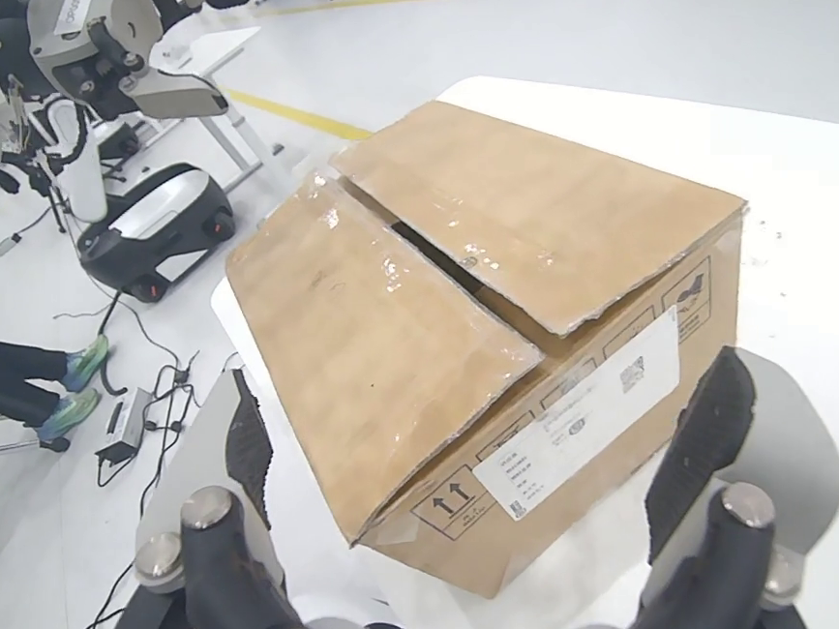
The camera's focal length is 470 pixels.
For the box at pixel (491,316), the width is 24 centimetres.
